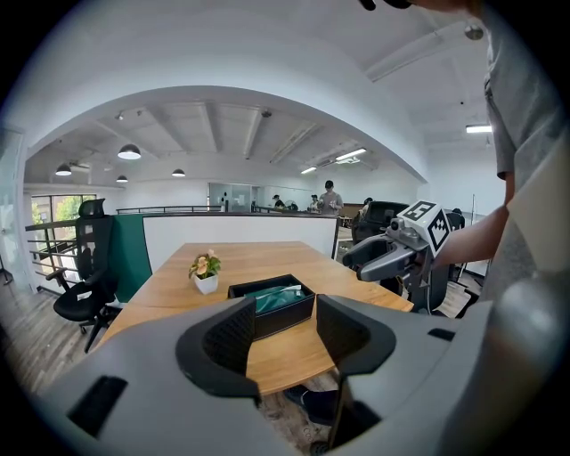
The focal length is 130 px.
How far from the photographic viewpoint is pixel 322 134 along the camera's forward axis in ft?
11.848

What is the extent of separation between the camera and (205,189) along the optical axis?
500.0 centimetres

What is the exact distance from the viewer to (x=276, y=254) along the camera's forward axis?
0.906 meters

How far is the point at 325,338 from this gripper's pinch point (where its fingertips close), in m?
0.047

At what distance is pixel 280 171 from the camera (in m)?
5.939

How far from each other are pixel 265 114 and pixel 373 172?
13.445ft

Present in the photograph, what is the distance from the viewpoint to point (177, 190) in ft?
15.010

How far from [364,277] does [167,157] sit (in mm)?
7014

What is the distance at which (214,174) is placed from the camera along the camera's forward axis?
499.9 cm

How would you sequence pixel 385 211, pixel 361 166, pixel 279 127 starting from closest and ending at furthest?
1. pixel 385 211
2. pixel 279 127
3. pixel 361 166

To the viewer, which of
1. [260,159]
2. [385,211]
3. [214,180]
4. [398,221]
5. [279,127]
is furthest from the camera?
[260,159]

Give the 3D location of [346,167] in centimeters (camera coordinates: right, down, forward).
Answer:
(259.5, -256.7, 505.2)

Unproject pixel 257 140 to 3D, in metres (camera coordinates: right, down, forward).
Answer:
(-0.995, -3.282, 4.382)

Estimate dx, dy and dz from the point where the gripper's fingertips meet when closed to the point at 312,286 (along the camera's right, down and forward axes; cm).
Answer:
(10.7, 18.9, 42.6)

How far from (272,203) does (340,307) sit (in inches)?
240.38

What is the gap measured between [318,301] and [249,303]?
5.6 centimetres

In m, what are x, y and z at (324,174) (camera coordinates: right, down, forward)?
(1.870, -2.590, 5.922)

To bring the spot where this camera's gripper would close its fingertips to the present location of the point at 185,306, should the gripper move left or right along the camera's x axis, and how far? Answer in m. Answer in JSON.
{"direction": "left", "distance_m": 0.322}

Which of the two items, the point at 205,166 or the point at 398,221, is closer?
the point at 398,221

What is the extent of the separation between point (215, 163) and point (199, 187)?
1.226 m

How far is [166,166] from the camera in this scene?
164.04 inches

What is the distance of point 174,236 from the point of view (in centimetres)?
90.4

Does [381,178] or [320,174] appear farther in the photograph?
[320,174]

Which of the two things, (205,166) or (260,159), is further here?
(260,159)

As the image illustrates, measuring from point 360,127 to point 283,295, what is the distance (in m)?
2.146

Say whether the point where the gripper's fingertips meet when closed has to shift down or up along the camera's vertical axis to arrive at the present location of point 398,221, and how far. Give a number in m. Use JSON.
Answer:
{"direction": "up", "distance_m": 0.068}

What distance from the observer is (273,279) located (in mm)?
409
